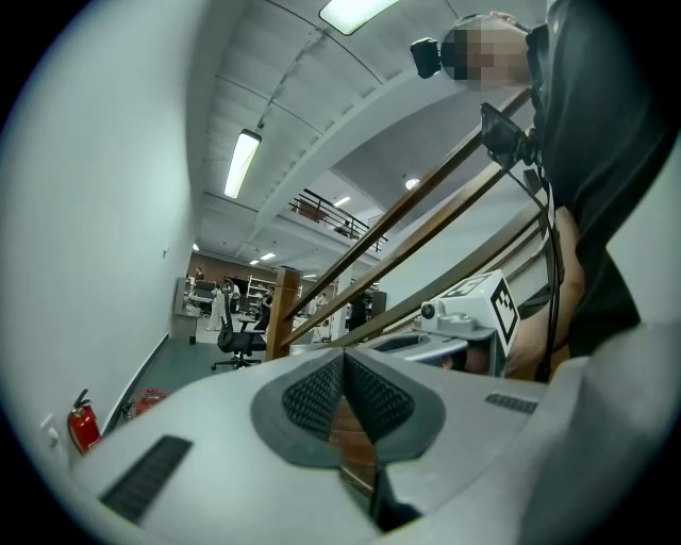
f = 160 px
1. How far back from the lens is the surface at (230, 337) (feet)?
4.8 ft
2. Tell me how far into the scene the surface at (281, 186) sits, measured from the camera. Use feet.
6.3 ft
3. Which is closer: the surface at (403, 316), the surface at (289, 216)?
the surface at (403, 316)
4. The surface at (369, 135) — depth (feet)?
3.5 ft
5. closer one? the surface at (241, 236) / the surface at (242, 273)
the surface at (241, 236)
